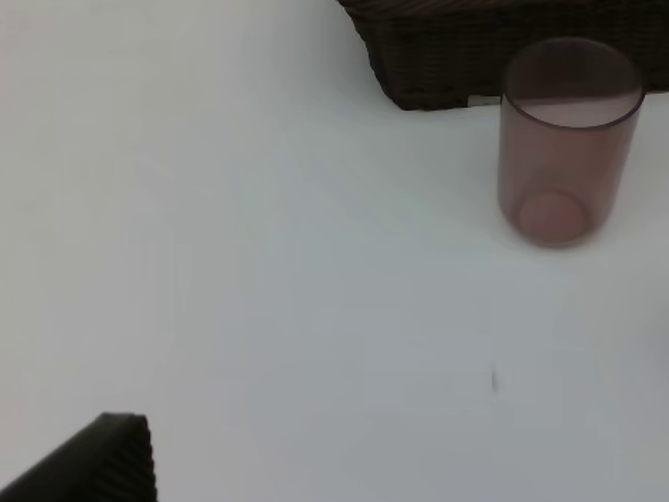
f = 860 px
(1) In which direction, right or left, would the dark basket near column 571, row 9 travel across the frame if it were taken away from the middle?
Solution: right
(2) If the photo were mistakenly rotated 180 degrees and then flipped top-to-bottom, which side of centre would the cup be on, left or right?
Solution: left
